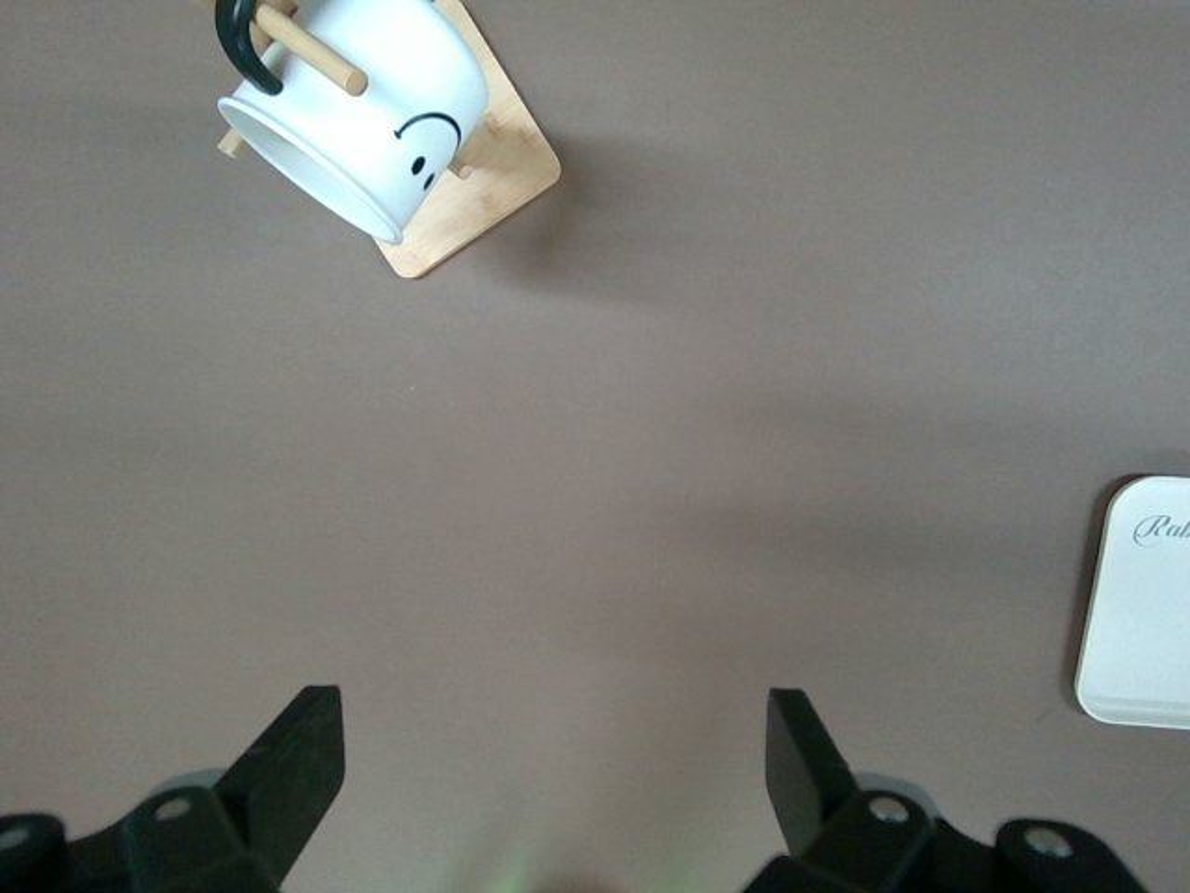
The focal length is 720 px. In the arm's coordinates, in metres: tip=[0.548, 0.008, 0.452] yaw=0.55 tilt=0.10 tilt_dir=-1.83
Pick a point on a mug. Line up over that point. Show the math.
Mug: pixel (369, 153)
Where the gripper would land: (629, 441)
Error right in the picture ≈ -0.097 m
Error up in the picture ≈ 0.167 m
Picture right, in the arm's axes = (cos(yaw), sin(yaw)) = (cos(0.55), sin(0.55)) = (0.853, 0.523)
Picture up, in the arm's axes = (-sin(yaw), cos(yaw)) = (-0.523, 0.853)
Move = error right · picture right + error up · picture up = -0.097 · (0.853, 0.523) + 0.167 · (-0.523, 0.853) = (-0.170, 0.092) m
Goal = tip + move = (0.548, 0.008) + (-0.170, 0.092) = (0.378, 0.100) m
Length of the move = √((-0.170)² + 0.092²) = 0.193 m
Lined up to begin with (within 0.02 m)? 0.193 ≥ 0.02, so no
